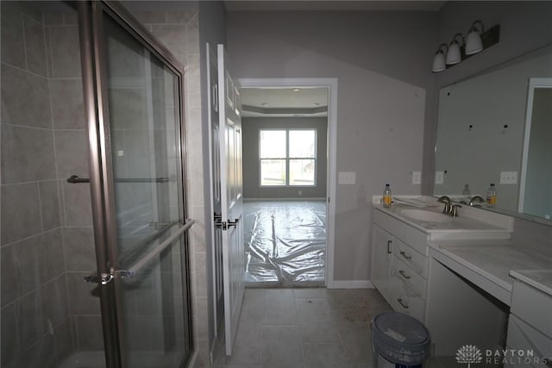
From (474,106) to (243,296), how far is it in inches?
104

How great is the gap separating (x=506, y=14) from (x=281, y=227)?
3937 mm

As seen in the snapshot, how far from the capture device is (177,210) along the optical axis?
4.88 feet

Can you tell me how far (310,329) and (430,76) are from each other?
260cm

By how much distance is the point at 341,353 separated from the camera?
5.64 feet

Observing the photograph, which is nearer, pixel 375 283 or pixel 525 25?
pixel 525 25

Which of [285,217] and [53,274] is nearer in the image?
[53,274]

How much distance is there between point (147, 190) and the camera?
1313 millimetres

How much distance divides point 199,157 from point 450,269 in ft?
5.38

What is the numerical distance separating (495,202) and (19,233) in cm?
294

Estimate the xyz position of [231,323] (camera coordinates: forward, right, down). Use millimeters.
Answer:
(1664, -302, 951)

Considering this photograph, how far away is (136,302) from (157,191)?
1.86ft

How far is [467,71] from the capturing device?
205cm

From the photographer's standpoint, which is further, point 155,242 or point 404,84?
point 404,84

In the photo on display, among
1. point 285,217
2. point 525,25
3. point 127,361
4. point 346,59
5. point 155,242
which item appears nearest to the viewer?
point 127,361

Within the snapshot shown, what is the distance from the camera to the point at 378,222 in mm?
2379

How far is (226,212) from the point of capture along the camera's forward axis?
156 centimetres

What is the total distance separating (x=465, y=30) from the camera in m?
2.05

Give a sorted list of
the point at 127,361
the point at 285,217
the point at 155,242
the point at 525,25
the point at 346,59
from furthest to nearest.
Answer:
the point at 285,217
the point at 346,59
the point at 525,25
the point at 155,242
the point at 127,361

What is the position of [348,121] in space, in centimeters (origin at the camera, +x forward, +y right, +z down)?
(246, 72, -62)

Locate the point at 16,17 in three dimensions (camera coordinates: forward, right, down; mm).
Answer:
(1206, -1278, -821)

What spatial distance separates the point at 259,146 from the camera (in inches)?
300

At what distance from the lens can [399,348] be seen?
1311 millimetres
